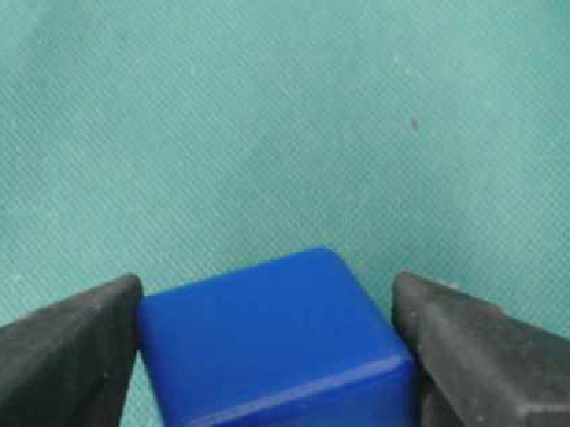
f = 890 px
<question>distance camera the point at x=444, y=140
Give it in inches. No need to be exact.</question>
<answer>8 in</answer>
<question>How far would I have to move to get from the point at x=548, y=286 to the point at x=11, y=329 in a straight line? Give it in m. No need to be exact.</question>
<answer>0.13 m</answer>
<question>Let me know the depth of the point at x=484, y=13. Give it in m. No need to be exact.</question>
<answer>0.22 m</answer>
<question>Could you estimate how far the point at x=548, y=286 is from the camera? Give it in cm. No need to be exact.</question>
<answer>20 cm</answer>
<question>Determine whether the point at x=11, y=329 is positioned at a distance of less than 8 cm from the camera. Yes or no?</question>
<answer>No</answer>
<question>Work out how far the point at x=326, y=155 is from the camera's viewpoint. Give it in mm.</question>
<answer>213 mm</answer>
